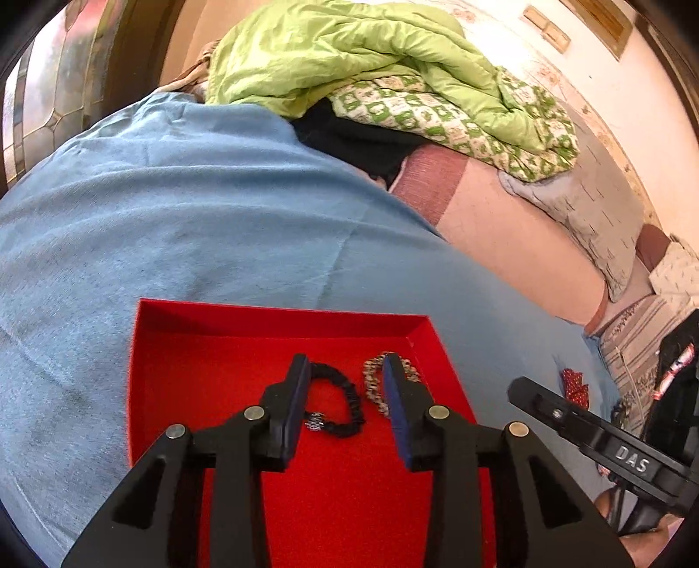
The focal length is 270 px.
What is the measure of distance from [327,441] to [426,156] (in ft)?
1.688

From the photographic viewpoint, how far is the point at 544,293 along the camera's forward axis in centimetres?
55.5

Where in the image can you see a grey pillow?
(599, 219)

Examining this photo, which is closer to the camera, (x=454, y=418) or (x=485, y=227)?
(x=454, y=418)

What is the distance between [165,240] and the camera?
18.9 cm

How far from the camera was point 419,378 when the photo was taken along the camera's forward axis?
0.762 ft

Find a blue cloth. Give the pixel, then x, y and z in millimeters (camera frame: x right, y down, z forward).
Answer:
(175, 210), at (-161, -76, 205)

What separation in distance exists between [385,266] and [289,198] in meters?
0.146

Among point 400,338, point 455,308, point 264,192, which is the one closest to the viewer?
point 400,338

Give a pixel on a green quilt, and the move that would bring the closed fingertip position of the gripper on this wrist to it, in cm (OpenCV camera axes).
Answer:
(350, 66), offset (0.5, -45.1, 23.5)

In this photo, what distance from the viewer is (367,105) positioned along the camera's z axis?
0.414 m

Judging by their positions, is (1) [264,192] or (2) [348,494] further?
(1) [264,192]

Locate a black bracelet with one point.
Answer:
(349,392)

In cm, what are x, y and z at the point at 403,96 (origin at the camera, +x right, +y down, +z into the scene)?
(10.9, -38.2, 41.4)

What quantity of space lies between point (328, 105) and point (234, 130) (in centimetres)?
19.4

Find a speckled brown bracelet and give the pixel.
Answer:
[374, 385]

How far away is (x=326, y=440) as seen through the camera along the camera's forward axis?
15.9 cm

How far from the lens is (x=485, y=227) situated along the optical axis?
49.8 centimetres

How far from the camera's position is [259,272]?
231 millimetres

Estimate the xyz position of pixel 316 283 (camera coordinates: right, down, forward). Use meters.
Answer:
(-0.030, -0.009, 0.257)

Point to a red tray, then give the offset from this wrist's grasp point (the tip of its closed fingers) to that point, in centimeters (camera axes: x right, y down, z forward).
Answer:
(227,350), offset (-8.1, 0.5, 3.7)

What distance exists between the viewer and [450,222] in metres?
0.504

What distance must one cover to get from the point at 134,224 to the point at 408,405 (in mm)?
247
